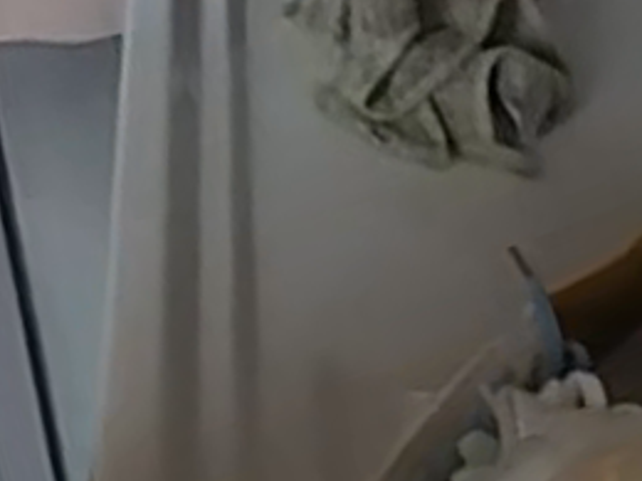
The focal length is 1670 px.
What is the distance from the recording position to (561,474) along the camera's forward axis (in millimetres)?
446

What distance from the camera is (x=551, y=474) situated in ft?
1.46

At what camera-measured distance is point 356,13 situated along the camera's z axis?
0.75 meters

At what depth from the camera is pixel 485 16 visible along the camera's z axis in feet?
2.51

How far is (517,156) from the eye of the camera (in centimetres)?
73.6
